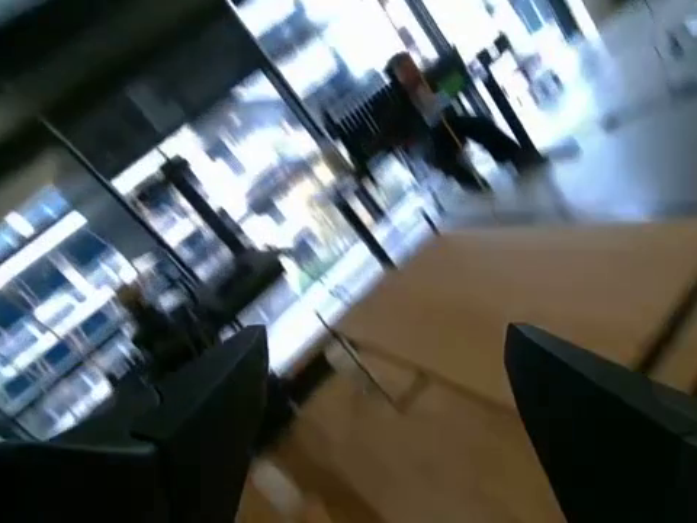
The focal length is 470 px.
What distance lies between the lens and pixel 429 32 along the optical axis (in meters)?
3.11

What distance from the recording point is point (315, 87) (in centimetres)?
299.7

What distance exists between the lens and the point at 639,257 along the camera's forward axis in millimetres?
552

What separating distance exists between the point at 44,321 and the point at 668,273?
115.29 inches

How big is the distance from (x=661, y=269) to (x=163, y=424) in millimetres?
589

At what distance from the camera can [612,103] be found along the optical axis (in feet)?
10.01

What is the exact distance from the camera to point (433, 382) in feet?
2.02

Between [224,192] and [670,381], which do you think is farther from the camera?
[224,192]

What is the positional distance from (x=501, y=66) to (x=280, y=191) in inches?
70.96

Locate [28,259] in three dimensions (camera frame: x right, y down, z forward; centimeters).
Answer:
(-173.1, -1.2, 251.6)

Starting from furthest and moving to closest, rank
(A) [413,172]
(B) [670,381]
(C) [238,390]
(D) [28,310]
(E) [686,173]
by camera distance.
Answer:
(A) [413,172] > (D) [28,310] > (E) [686,173] > (B) [670,381] > (C) [238,390]

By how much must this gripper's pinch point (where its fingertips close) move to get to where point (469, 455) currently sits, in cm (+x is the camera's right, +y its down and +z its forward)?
(11.6, 18.3, 37.8)

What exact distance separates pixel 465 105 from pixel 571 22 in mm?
1122

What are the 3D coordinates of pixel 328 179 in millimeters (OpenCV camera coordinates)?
(-129, -544, 3118)

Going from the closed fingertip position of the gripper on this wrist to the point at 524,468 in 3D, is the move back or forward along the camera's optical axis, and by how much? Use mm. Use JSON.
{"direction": "forward", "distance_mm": 327}

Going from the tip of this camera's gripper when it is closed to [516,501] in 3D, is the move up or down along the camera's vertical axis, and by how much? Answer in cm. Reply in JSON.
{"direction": "down", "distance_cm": 19.6}

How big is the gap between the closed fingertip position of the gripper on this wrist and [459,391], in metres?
0.50

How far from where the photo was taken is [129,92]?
2.62 meters

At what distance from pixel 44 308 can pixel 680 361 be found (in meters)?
2.94

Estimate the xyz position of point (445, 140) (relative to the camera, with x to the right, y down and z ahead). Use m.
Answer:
(0.709, -0.890, 3.445)

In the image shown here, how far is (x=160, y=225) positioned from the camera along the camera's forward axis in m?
2.68

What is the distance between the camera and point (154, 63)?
2.65 metres

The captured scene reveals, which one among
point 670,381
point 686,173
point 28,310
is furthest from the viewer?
point 28,310

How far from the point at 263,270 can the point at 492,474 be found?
83.9 cm

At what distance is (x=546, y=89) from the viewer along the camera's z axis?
3.47 meters

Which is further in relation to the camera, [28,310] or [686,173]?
[28,310]

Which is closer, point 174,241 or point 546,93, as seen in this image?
point 174,241
